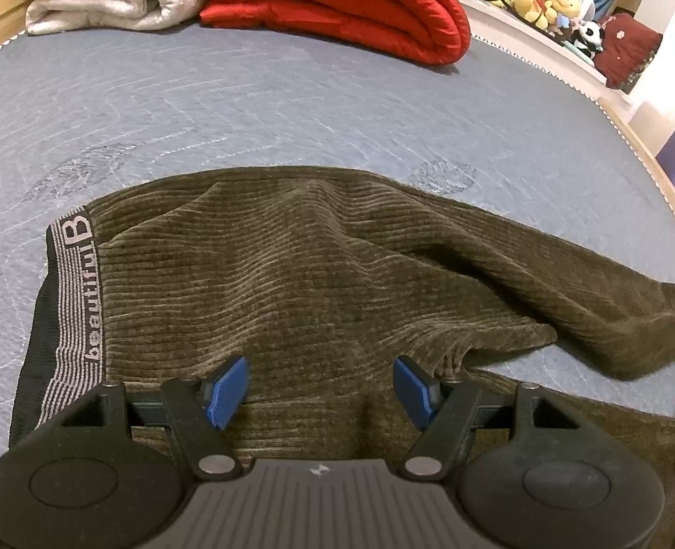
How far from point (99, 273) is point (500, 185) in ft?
1.67

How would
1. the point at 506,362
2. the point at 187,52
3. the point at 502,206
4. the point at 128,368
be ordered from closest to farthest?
the point at 128,368
the point at 506,362
the point at 502,206
the point at 187,52

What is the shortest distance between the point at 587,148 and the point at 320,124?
726 mm

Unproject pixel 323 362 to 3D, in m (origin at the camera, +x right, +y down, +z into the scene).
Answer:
(-0.009, 0.059, 0.231)

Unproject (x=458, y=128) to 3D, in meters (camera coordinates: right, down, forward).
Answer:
(0.208, -0.246, 0.535)

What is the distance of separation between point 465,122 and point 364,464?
0.62 meters

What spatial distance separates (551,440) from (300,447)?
0.529 ft

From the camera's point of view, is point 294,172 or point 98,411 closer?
point 98,411

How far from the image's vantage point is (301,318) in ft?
0.80

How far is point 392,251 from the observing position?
305mm

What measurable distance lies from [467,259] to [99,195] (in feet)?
1.25

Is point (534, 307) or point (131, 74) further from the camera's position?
point (131, 74)

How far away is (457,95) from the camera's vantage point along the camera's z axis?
0.63 m

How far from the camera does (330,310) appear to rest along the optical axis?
25.2 centimetres

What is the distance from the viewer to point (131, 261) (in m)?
0.25

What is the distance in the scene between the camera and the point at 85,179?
12.35 inches

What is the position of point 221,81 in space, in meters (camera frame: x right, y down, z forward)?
(-0.179, -0.305, 0.471)

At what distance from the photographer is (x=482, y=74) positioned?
765 millimetres

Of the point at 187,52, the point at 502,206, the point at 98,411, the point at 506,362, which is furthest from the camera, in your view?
the point at 187,52

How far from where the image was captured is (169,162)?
13.88 inches

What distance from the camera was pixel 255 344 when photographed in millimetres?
227

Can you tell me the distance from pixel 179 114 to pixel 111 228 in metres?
0.23

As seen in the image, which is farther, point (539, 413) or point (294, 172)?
point (294, 172)
